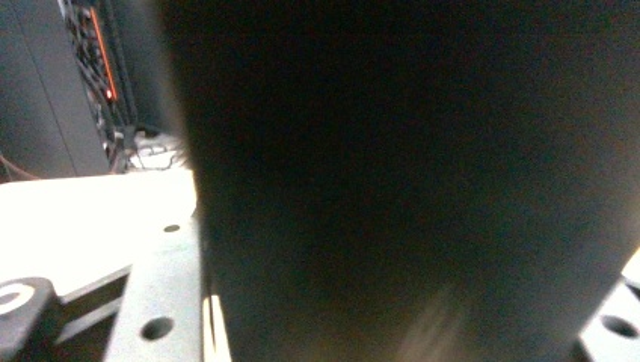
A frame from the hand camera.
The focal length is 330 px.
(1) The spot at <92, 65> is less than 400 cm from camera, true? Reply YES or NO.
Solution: YES.
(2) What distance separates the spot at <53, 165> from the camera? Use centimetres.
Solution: 127 cm.
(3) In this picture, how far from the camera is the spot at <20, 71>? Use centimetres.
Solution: 112 cm.
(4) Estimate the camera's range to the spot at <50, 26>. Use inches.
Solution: 44 in.
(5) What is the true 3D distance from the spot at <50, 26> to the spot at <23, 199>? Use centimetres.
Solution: 117 cm.
